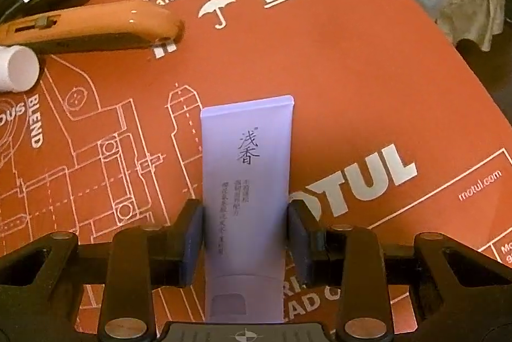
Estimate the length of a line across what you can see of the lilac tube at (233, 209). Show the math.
Real size ≈ 2.6 cm
Edges: (204, 209), (285, 209)
Apparent size = 285 - 204 = 81 px
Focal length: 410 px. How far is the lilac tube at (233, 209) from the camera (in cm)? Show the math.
Distance = focal length × real size / apparent size = 410 × 2.6 / 81 = 13.2 cm
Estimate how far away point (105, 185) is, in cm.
19.6
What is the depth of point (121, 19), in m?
0.204
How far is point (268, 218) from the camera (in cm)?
12.7
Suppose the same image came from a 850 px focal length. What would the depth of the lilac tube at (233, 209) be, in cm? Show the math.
Distance = focal length × real size / apparent size = 850 × 2.6 / 81 = 27.3 cm
